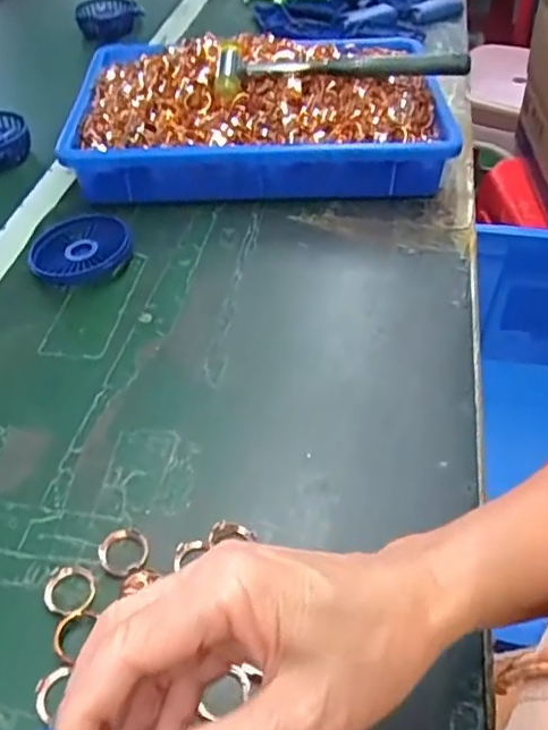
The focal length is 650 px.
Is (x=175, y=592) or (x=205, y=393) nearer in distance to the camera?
(x=175, y=592)

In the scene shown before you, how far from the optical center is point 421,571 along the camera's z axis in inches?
10.05

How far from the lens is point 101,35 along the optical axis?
0.97m

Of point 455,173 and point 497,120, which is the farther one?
point 497,120

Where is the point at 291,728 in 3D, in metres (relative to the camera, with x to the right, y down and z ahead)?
(0.006, 0.119, 0.218)

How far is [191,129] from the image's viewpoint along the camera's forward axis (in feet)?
1.97

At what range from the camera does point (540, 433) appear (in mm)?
988

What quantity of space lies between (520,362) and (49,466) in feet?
2.41

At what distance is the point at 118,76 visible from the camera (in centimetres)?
65.3

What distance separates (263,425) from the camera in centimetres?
44.9

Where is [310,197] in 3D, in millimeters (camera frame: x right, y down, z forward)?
(34, -159, 614)

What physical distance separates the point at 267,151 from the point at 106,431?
0.28 meters

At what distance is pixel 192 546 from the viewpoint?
383mm

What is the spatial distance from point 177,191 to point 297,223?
0.387 ft

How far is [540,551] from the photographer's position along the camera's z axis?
26.7cm

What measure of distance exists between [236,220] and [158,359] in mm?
183

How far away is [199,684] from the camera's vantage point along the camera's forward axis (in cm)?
26.0

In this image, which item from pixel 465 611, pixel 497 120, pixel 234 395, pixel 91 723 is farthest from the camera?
pixel 497 120

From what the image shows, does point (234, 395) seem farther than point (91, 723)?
Yes

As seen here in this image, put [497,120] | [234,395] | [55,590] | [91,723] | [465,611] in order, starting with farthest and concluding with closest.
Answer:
[497,120]
[234,395]
[55,590]
[465,611]
[91,723]

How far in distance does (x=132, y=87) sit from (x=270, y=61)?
14.0 centimetres

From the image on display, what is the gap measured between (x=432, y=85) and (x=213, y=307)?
1.032ft

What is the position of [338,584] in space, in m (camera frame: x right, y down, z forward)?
(0.023, 0.079, 0.238)
